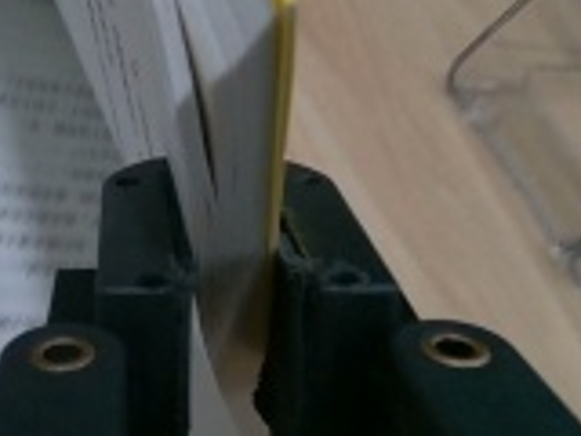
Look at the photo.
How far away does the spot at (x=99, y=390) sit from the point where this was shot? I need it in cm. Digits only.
6.4

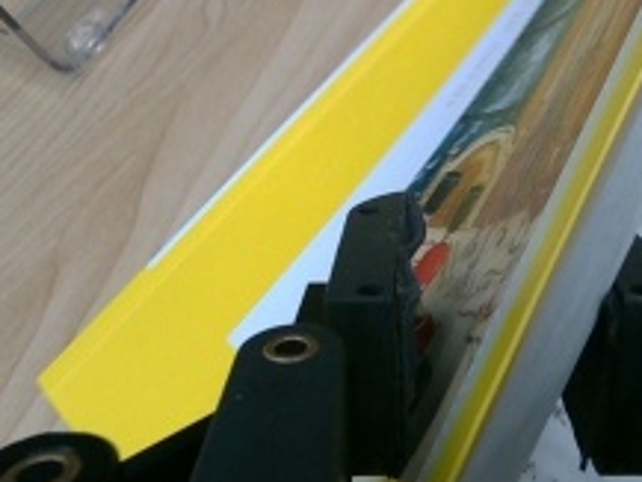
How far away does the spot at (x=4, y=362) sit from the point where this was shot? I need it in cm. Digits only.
19.8

